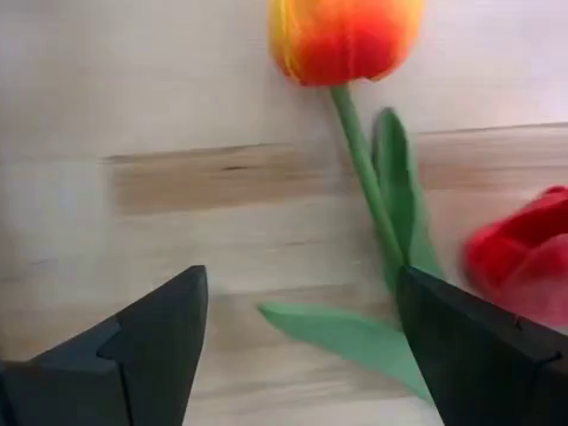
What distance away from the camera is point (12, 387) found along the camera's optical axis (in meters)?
0.035

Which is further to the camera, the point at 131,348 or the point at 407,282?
the point at 407,282

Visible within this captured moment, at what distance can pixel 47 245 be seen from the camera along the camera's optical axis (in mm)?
105

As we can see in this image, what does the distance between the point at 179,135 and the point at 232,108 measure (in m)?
0.016

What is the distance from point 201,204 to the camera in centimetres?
10.6

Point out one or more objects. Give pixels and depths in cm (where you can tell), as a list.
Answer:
- orange tulip (343, 34)
- red tulip (556, 256): 8.5 cm

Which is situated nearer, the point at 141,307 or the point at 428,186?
the point at 141,307

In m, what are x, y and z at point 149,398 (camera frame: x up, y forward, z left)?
(-0.033, 0.066, 0.024)

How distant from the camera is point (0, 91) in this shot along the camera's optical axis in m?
0.093

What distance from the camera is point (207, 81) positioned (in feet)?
0.321

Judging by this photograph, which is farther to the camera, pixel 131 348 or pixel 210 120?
pixel 210 120

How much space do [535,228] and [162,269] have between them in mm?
98

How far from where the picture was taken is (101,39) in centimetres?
9.2

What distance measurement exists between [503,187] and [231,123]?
3.15 inches

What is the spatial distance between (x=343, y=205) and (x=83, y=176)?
72mm

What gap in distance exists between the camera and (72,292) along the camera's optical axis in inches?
4.32

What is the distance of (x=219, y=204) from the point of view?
0.106 m

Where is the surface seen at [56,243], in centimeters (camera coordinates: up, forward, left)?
(-0.9, 10.5, 6.5)
